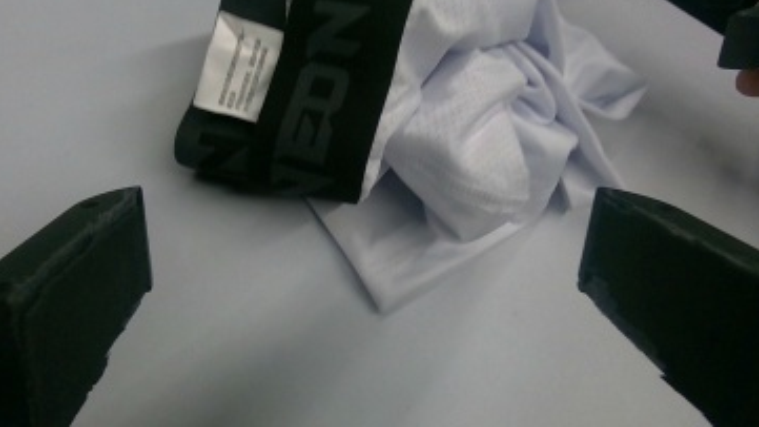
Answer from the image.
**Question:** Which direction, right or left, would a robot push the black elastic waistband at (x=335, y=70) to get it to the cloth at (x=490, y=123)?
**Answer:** right

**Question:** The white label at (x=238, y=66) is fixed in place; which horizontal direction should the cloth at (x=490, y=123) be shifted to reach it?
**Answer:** left

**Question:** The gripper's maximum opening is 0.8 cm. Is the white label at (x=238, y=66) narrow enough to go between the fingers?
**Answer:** no

